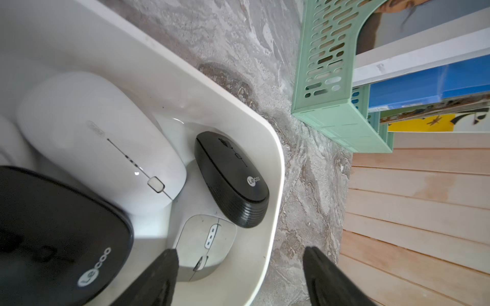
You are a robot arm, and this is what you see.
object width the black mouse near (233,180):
4.6 cm.
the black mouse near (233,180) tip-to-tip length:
9.4 cm.
